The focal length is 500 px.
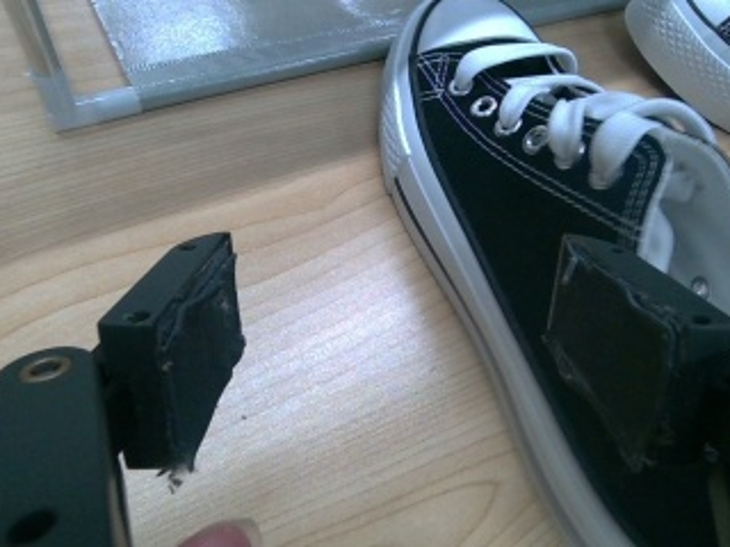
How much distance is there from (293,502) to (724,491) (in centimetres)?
11.4

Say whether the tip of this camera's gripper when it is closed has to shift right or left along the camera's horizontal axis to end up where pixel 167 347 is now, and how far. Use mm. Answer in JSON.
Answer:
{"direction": "left", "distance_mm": 34}

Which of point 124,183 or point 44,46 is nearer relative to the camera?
point 124,183

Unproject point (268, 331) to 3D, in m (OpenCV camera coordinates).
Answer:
(-0.034, 0.020, 0.174)

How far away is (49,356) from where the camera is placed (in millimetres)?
71

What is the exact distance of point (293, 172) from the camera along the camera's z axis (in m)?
0.212

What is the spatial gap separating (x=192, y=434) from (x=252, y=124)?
0.170 m

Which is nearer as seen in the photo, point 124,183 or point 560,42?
point 124,183

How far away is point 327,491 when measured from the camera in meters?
0.151

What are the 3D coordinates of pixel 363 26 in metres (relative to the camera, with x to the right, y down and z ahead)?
(-0.001, -0.135, 0.270)

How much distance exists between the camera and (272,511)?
0.479 ft

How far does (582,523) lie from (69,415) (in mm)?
145

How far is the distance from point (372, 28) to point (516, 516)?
0.801ft

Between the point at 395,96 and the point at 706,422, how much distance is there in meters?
0.171

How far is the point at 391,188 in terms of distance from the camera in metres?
0.210

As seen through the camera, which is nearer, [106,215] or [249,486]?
[249,486]

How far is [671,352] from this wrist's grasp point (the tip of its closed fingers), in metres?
0.056

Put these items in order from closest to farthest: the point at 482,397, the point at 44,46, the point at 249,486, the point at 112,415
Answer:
1. the point at 112,415
2. the point at 249,486
3. the point at 482,397
4. the point at 44,46

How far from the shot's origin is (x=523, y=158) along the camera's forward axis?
169 mm

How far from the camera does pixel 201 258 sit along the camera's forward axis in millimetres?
92

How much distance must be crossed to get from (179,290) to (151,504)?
9.3 cm

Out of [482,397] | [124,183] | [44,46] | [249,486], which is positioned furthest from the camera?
[44,46]

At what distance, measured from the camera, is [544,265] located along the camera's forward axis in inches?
6.29

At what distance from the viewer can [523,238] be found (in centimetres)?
16.5

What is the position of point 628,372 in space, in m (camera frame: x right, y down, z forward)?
(0.043, 0.016, 0.080)

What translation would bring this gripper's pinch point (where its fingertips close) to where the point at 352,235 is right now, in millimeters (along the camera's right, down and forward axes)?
(-10, -11, 93)

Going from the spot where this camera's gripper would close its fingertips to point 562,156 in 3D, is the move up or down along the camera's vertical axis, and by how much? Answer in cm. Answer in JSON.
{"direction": "up", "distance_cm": 3.3}
